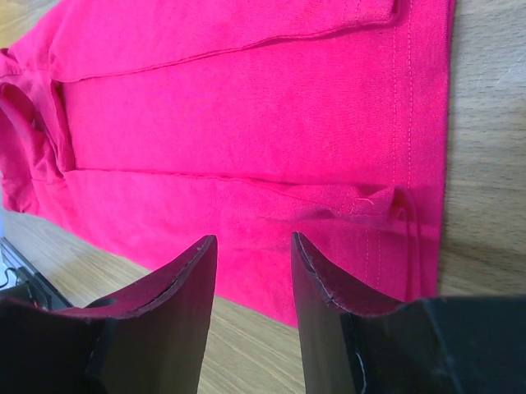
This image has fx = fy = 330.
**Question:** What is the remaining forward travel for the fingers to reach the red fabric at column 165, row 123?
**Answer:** 0.13 m

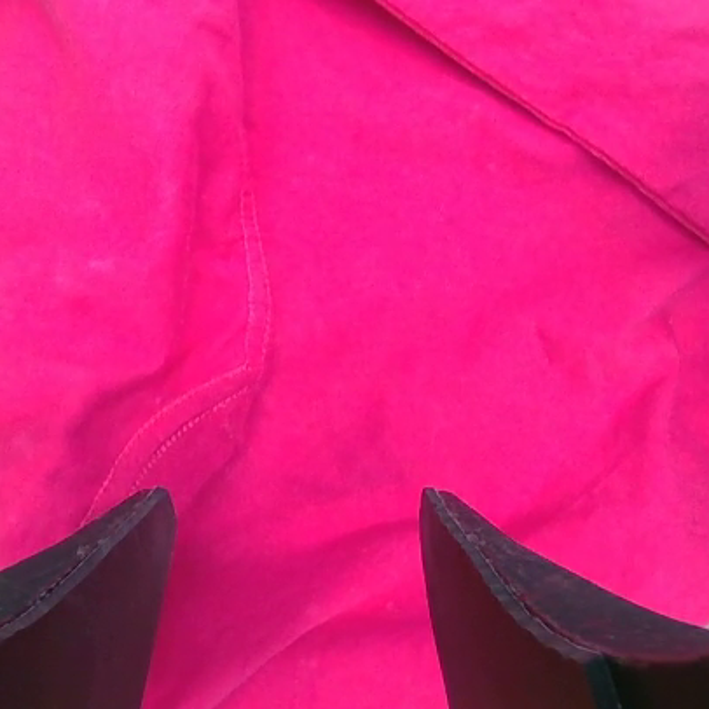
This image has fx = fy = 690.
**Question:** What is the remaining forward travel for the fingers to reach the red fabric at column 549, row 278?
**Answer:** 0.12 m

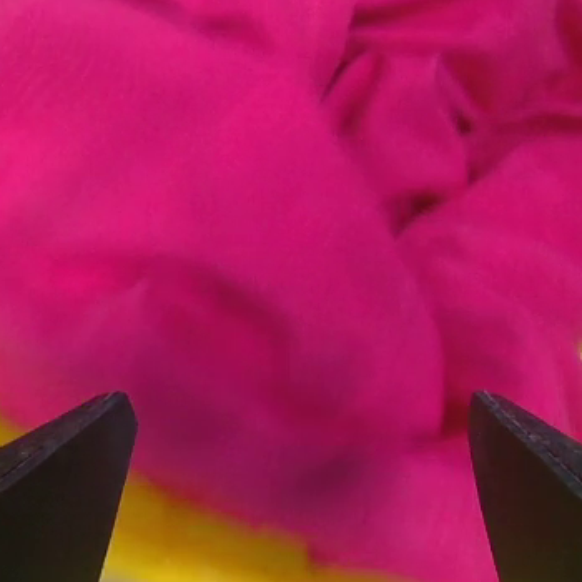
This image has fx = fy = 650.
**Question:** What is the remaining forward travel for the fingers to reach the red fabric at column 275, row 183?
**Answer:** 0.06 m

